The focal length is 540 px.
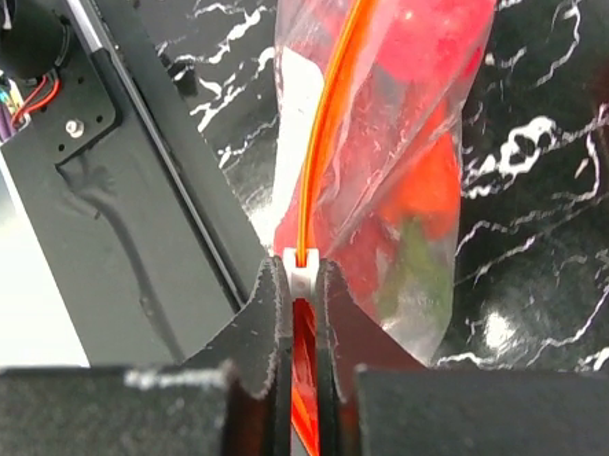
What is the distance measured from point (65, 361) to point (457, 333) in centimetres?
28.9

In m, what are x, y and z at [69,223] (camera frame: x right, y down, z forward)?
(-0.184, -0.004, 0.423)

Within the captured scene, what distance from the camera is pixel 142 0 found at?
432 millimetres

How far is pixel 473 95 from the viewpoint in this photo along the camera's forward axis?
347 millimetres

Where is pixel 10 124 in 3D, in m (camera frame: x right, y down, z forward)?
(-0.252, -0.089, 0.458)

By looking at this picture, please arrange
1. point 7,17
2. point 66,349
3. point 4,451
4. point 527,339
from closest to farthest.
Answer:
point 4,451 → point 527,339 → point 7,17 → point 66,349

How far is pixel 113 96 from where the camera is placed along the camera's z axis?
422mm

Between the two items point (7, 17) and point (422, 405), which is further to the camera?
point (7, 17)

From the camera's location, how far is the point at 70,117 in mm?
427

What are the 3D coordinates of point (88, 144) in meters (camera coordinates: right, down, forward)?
(-0.171, -0.066, 0.424)

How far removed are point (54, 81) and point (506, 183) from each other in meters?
0.355

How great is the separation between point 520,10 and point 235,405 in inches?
14.67

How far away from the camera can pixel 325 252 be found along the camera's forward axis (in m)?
0.152

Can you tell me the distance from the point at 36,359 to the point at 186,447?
1.464 feet

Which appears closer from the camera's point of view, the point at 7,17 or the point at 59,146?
the point at 7,17

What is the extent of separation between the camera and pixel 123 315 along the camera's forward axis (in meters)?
0.401

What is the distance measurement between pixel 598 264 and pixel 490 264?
6.2cm

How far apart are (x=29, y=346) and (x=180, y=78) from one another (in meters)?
0.240

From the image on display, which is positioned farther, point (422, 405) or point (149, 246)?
point (149, 246)

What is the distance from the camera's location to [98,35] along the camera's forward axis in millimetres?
436

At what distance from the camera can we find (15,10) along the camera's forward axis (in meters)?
0.375

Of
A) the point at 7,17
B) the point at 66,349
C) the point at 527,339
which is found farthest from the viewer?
the point at 66,349

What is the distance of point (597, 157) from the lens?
322 mm
